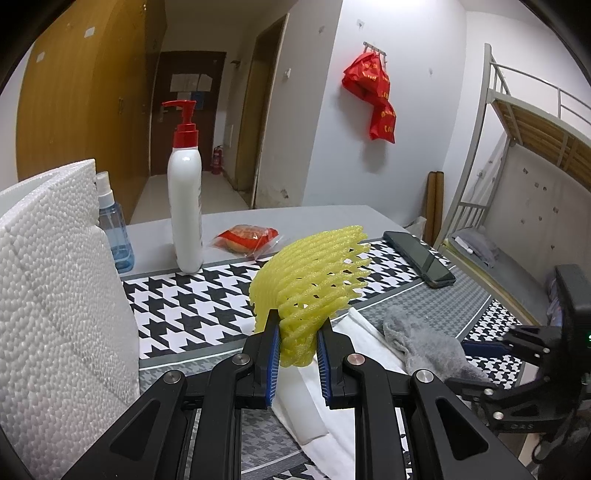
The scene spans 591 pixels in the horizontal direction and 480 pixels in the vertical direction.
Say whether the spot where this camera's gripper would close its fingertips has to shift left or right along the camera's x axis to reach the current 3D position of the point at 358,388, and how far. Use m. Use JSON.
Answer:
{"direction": "right", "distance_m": 0.021}

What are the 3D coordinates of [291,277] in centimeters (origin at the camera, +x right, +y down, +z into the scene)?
(-0.3, 1.0, 11.1)

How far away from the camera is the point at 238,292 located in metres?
0.248

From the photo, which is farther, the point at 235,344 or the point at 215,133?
the point at 215,133

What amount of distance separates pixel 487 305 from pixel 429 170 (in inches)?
78.09

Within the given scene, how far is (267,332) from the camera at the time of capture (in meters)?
0.097

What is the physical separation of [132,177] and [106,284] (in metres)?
2.432

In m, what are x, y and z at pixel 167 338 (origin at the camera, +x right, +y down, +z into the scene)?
(-0.122, 0.077, 0.179)

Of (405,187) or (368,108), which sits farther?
(405,187)

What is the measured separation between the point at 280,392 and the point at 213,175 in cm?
357.0

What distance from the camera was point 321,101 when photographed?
1.054 meters

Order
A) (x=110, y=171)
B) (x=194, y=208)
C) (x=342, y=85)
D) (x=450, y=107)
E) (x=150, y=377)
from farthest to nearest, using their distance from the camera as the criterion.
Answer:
(x=450, y=107), (x=110, y=171), (x=342, y=85), (x=194, y=208), (x=150, y=377)

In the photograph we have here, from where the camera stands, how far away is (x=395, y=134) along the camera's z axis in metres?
1.395

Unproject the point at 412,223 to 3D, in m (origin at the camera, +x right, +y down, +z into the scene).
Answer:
(1.069, -0.310, 1.912)

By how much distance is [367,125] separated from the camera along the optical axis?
1.255 metres

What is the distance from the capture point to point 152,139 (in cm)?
261.9

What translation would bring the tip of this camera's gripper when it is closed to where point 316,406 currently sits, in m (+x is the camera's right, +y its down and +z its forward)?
(0.015, 0.082, 0.020)

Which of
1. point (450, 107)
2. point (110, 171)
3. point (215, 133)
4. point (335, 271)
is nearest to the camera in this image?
point (335, 271)

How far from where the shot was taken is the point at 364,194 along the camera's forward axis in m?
1.590

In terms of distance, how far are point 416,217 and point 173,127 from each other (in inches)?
139.20

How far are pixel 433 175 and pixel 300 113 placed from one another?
1461 millimetres

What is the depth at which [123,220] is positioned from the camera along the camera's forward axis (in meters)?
0.221

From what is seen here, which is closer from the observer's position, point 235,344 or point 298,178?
point 235,344

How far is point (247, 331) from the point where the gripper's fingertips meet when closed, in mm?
98

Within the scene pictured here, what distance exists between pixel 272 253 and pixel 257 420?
228mm

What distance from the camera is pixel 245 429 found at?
0.421ft

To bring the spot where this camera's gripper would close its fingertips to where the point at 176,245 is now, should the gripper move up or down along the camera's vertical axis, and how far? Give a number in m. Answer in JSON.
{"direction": "up", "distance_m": 0.048}
